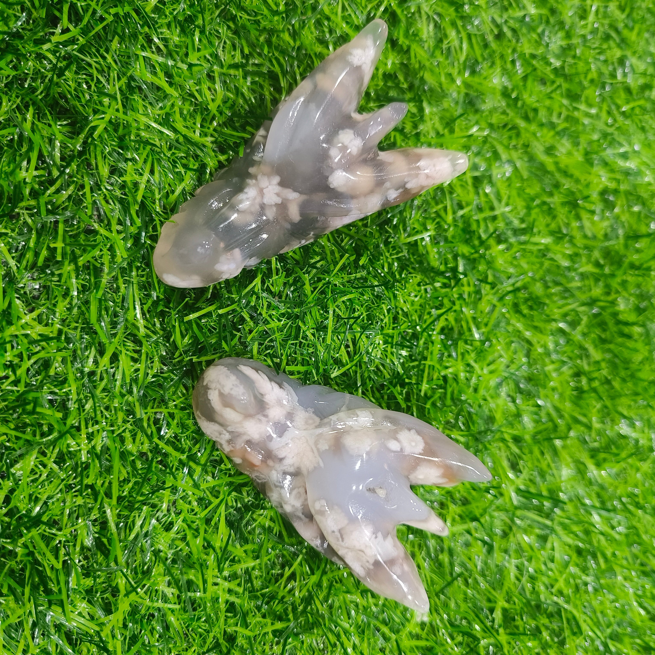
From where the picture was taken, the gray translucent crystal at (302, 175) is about 20 cm away.
